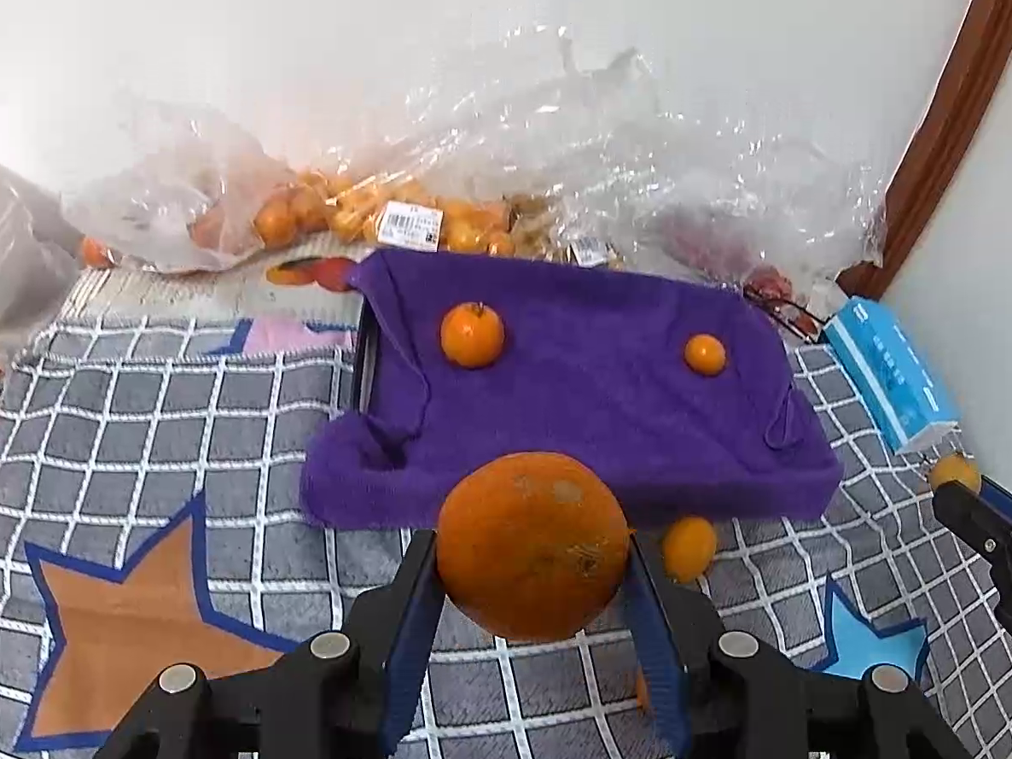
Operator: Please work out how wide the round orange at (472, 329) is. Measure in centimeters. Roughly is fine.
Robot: 4 cm
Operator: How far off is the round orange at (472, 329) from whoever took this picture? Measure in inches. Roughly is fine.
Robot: 13 in
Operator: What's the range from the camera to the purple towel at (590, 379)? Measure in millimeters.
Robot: 373 mm
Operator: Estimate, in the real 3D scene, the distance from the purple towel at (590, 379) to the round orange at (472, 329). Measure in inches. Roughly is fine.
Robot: 4 in
